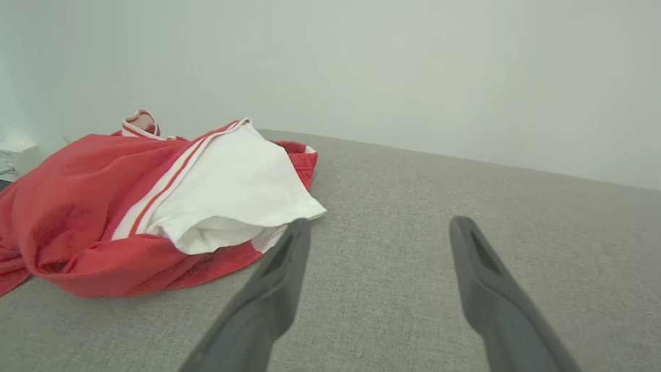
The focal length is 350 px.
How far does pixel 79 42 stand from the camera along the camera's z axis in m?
0.785

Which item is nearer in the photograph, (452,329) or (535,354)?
(535,354)

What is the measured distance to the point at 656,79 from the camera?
0.526 metres

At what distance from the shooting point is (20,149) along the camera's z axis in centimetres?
92.4

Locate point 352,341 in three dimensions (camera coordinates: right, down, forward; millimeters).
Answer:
(13, 99, 216)

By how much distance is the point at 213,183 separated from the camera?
0.280 m

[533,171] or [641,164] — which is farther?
[641,164]

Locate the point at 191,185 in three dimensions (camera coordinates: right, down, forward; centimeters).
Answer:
(-10.3, 0.0, 27.8)

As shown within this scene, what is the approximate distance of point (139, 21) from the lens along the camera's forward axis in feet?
2.400

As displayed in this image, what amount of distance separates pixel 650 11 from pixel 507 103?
0.821 feet

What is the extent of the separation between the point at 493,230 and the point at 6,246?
0.392m

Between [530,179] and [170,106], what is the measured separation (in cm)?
71.0

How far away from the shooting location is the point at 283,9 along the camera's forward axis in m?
0.651

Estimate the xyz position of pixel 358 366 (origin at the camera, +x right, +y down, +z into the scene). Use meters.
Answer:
(0.016, 0.109, 0.202)

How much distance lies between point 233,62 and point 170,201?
0.522m

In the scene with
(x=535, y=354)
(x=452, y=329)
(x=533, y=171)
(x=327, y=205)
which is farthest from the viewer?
(x=533, y=171)

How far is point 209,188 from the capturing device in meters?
0.275

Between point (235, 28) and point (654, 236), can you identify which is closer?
point (654, 236)

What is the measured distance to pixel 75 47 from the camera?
0.793m

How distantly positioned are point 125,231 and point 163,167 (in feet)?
0.241

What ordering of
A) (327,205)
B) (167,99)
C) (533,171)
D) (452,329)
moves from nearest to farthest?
(452,329), (327,205), (533,171), (167,99)

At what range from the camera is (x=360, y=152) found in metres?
0.472

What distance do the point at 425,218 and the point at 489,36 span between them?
41.6 centimetres
